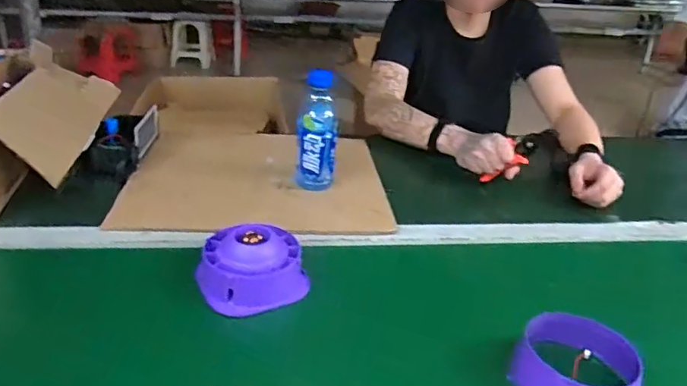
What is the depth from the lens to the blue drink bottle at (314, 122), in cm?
92.8
